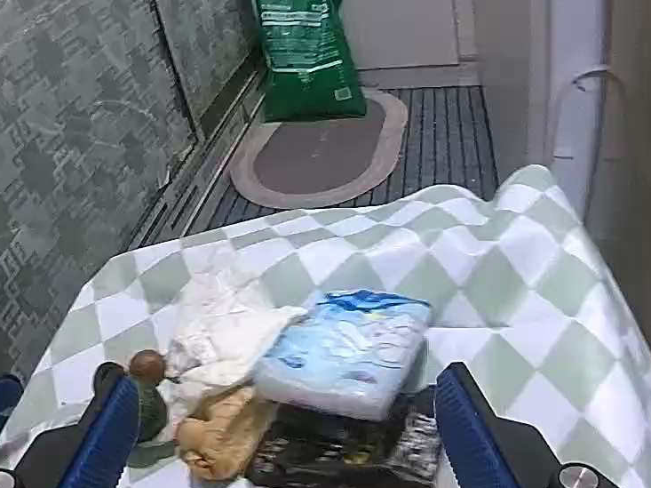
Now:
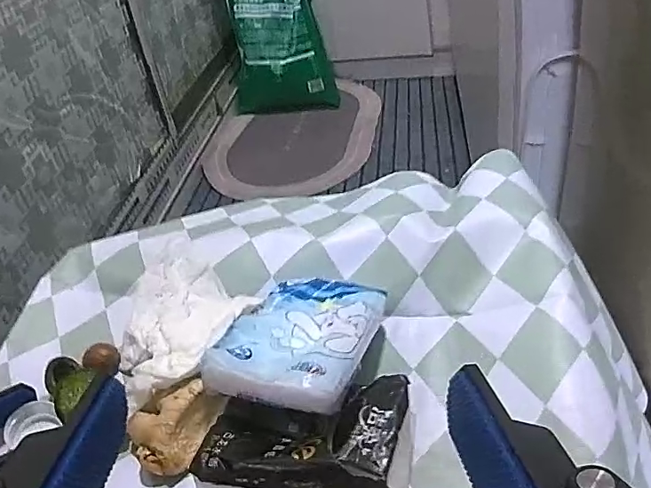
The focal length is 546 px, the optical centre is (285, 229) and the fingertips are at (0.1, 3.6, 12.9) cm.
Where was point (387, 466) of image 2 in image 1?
[435, 471]
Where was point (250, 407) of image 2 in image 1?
[302, 414]
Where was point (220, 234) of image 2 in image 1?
[264, 244]
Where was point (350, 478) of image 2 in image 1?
[399, 483]
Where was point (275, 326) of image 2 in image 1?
[324, 336]
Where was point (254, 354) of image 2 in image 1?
[305, 363]
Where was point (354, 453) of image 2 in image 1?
[403, 459]
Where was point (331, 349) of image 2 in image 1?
[380, 359]
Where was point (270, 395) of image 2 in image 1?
[322, 402]
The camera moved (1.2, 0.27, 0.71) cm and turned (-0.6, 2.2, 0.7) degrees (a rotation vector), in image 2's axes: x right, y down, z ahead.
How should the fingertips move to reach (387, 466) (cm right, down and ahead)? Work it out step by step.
In image 1: (435, 471)
Lens distortion: too large to triangulate
Depth by eye ≈ 16.0 cm
Right of the camera ≈ 3.2 cm
Down from the camera ≈ 7.5 cm
Offset = (right, down, depth) - fingertips = (3.2, 7.5, 16.0) - (0.1, 3.6, 12.9) = (3.1, 3.9, 3.1) cm
Is that point where the fingertips would close? no
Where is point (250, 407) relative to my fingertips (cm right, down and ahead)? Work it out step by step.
In image 1: (302, 414)
Lens distortion: small
Corrected for the turn = (302, 414) rotated by (0.6, -2.2, -0.7) degrees = (283, 407)
Parallax in x = 283 - 250 = 33 px
Pixels from centre = 283 - 285 = -2 px
Depth = (focal length * move right - pixels from centre * move ahead) / parallax = (546 * 1.2 - (-2) * 0.71) / 33 = (655.2 - (-1.42)) / 33 = 656.62 / 33 = 19.9 cm
Right of the camera ≈ -1.3 cm
Down from the camera ≈ 6.7 cm
Offset = (right, down, depth) - fingertips = (-1.3, 6.7, 19.9) - (0.1, 3.6, 12.9) = (-1.4, 3.1, 7.0) cm
Is that point where the fingertips would close? no
